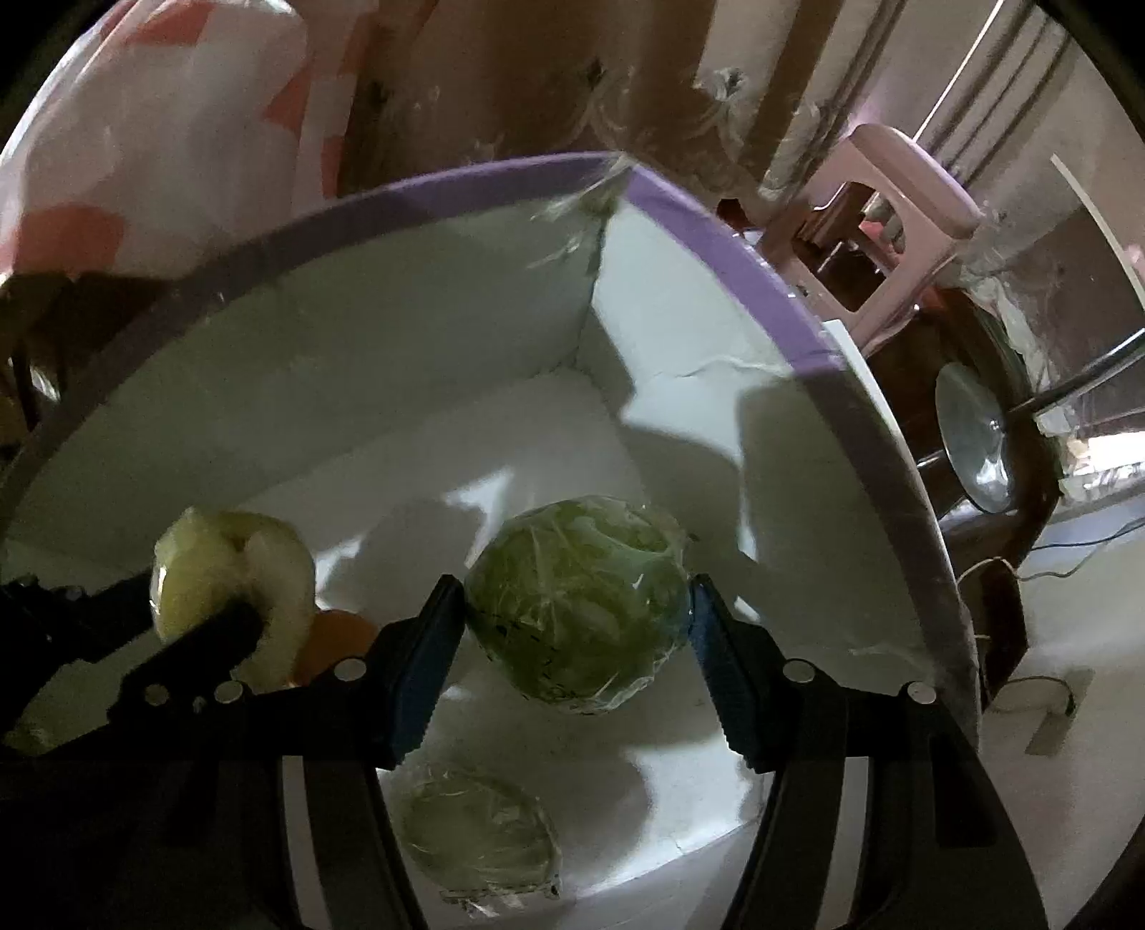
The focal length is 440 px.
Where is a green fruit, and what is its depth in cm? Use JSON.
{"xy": [578, 592], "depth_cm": 9.3}
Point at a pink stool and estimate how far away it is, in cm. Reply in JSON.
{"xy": [876, 156], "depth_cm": 44.8}
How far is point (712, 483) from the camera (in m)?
0.147
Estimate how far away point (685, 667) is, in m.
0.169
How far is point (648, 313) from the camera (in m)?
0.132
